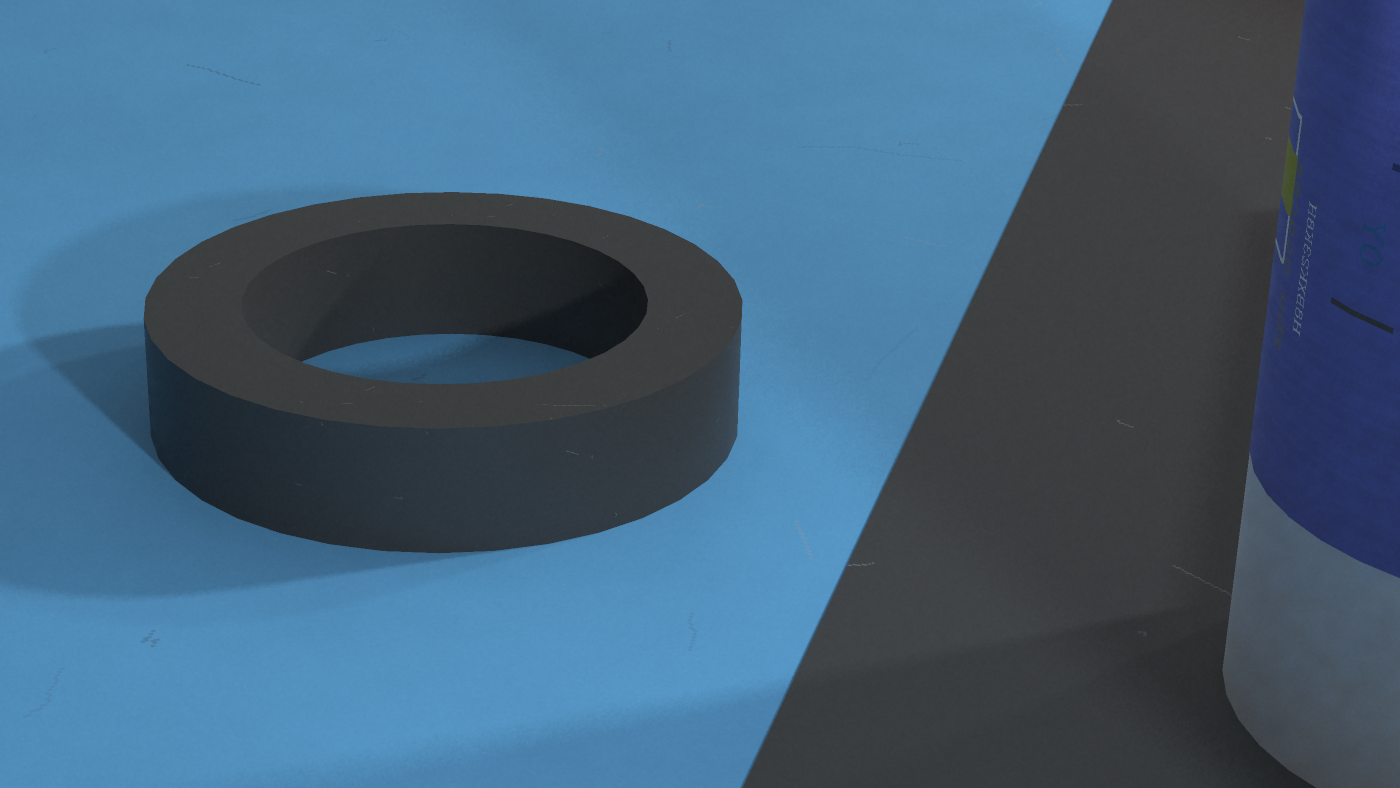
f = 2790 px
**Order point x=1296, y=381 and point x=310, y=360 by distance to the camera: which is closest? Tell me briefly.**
Of point x=1296, y=381 and point x=310, y=360, the shallower in depth is point x=1296, y=381.

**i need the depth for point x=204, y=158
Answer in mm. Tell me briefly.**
In camera coordinates, point x=204, y=158 has a depth of 655mm.

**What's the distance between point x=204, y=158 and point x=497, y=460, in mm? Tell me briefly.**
Between point x=204, y=158 and point x=497, y=460, the distance is 207mm.

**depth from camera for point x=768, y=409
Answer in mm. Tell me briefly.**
The distance from the camera to point x=768, y=409 is 539mm.

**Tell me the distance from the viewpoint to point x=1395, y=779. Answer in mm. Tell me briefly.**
Relative to the camera, point x=1395, y=779 sits at a depth of 412mm.

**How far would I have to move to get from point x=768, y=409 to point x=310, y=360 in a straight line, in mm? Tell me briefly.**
The distance of point x=768, y=409 from point x=310, y=360 is about 92mm.

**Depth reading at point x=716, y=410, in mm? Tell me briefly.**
The distance between the lens and point x=716, y=410 is 508mm.

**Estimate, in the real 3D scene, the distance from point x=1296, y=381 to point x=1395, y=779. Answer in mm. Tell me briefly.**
The Euclidean distance from point x=1296, y=381 to point x=1395, y=779 measures 61mm.

